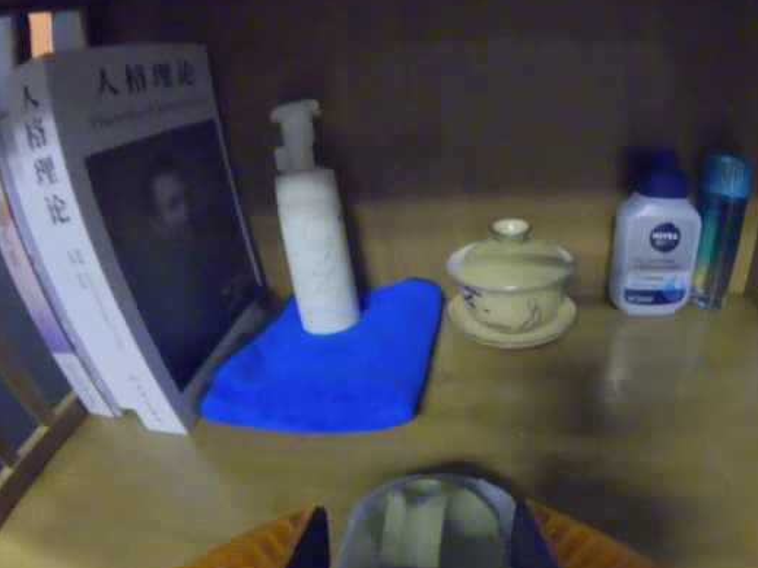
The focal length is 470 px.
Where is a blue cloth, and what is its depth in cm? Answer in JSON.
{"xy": [317, 384], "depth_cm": 26.6}
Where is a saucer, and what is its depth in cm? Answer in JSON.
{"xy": [511, 340], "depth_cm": 29.1}
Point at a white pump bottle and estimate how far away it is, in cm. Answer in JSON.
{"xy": [304, 184], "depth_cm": 28.6}
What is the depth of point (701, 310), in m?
0.318
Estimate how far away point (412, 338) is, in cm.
30.6
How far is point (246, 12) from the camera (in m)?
0.238
